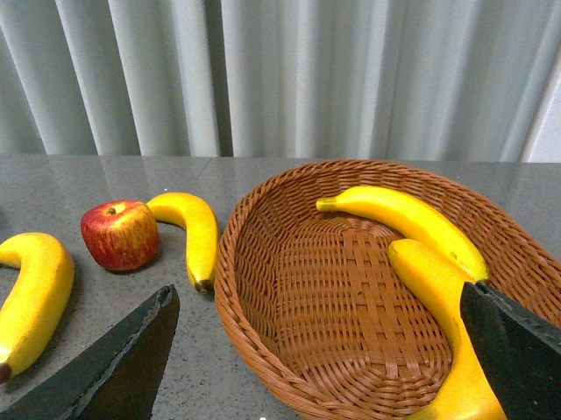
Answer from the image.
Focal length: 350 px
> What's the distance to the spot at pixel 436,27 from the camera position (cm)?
54.5 cm.
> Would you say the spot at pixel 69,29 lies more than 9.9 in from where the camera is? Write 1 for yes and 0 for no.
1
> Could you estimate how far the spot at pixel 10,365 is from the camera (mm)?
About 237 mm.
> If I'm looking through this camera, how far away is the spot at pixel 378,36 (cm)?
I'd say 54.0 cm.
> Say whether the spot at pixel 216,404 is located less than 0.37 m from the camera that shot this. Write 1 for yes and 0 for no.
1
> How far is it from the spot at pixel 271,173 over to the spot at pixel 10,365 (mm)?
I'd say 416 mm.
